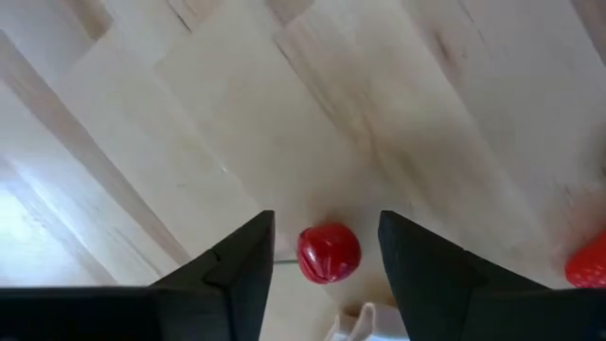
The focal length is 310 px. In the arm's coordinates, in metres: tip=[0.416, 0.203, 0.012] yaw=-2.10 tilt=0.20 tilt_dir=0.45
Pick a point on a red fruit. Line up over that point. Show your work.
Red fruit: pixel (329, 252)
Spot straight below the gripper: (338, 205)
Gap right in the picture ≈ -0.002 m
Gap up in the picture ≈ -0.013 m
Picture right, in the arm's axes = (cos(yaw), sin(yaw)) = (cos(-2.10), sin(-2.10)) = (-0.505, -0.863)
Picture up, in the arm's axes = (-sin(yaw), cos(yaw)) = (0.863, -0.505)
Move = gap right · picture right + gap up · picture up = -0.002 · (-0.505, -0.863) + (-0.013) · (0.863, -0.505) = (-0.010, 0.008) m
New position = tip + move = (0.416, 0.203) + (-0.010, 0.008) = (0.406, 0.211) m
Length of the move = √((-0.010)² + 0.008²) = 0.013 m
Lined up already (within 0.02 m)? 0.013 < 0.02, so yes
